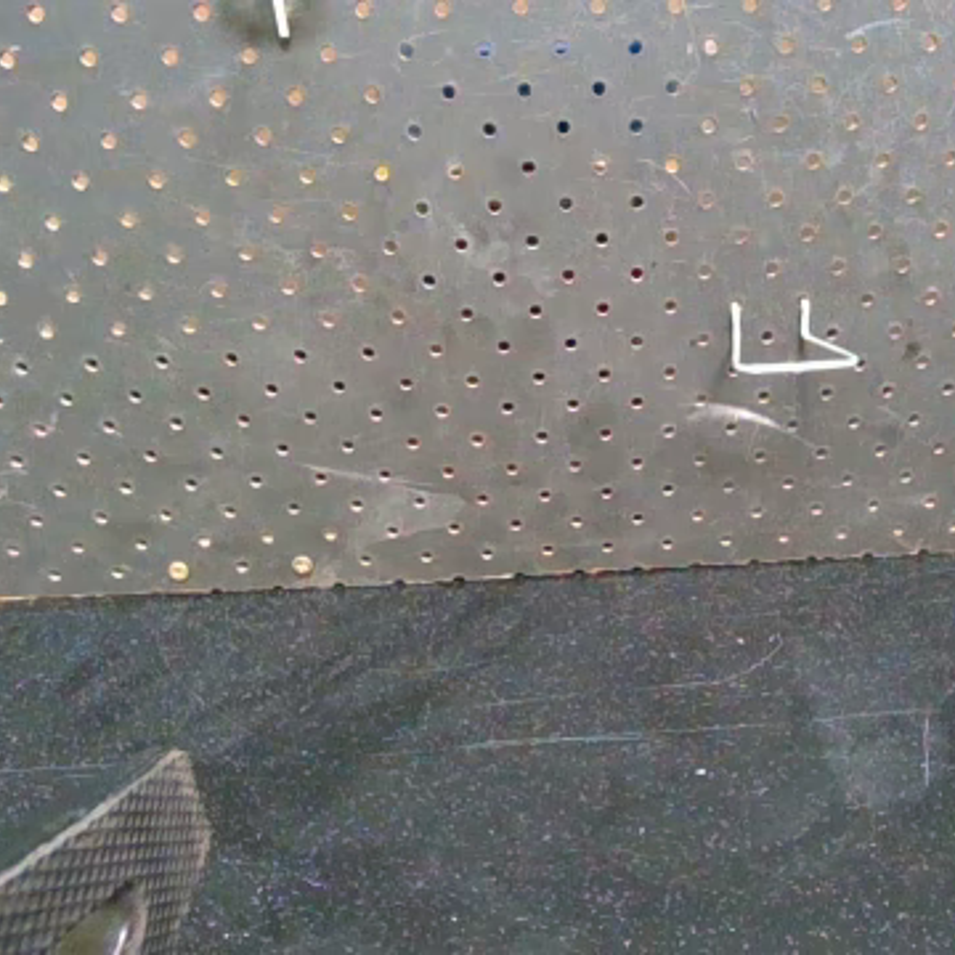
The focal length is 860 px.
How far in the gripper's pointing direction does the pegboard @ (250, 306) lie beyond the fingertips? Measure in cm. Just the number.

23.3

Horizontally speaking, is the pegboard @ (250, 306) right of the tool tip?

no

